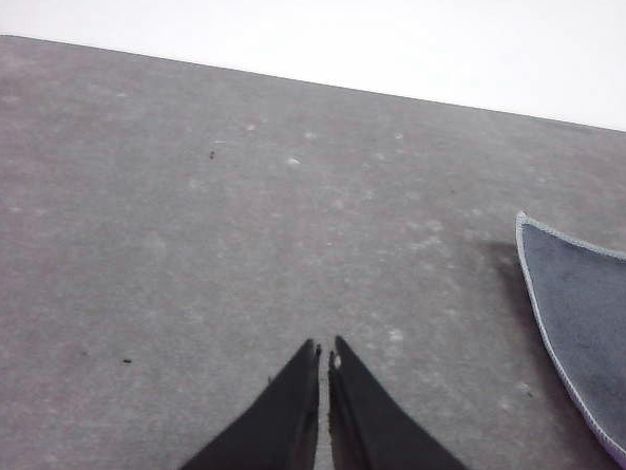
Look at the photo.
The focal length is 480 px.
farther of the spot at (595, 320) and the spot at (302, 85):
the spot at (302, 85)
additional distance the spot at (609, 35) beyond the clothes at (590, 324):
33.6 centimetres
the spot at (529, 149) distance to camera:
61.8 centimetres
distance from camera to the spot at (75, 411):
22.1 centimetres
